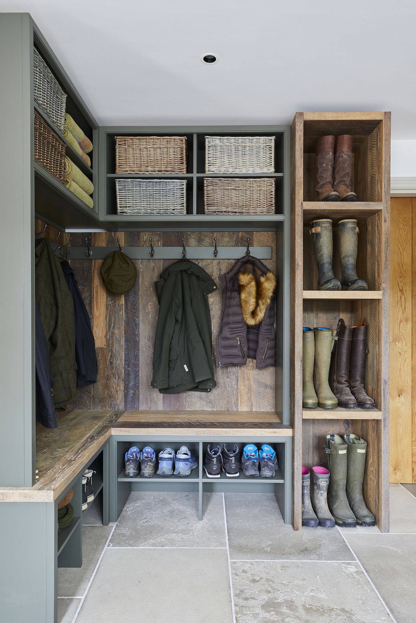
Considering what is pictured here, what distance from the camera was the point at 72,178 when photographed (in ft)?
6.91

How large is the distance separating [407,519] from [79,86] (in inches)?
121

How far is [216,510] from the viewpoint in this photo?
259cm

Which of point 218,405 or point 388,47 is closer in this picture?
point 388,47

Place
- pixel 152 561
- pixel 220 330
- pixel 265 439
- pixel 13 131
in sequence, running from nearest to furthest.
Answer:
pixel 13 131 → pixel 152 561 → pixel 265 439 → pixel 220 330

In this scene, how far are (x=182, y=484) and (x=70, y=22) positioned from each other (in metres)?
2.65

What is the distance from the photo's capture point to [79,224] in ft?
8.87

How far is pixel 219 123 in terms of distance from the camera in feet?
8.27

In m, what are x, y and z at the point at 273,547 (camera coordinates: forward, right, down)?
(2.16, 0.34, 1.25)

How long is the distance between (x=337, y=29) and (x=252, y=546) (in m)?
2.47

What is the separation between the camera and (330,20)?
1614 mm

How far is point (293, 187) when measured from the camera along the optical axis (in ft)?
8.00

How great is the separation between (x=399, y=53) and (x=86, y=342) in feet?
7.56

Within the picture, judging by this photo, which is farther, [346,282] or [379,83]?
[346,282]

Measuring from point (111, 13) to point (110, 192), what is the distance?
3.67ft

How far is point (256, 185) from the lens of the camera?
2.51 meters

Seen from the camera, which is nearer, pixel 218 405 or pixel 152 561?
pixel 152 561

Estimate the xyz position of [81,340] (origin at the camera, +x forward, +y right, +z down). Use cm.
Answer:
(261, -81, 18)

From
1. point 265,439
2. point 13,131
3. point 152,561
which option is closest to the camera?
point 13,131

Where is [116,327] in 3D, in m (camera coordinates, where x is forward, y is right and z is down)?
(2.92, -0.65, 0.11)

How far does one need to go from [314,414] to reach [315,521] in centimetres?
63

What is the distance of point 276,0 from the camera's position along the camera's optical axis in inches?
59.1

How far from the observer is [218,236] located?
2.90m
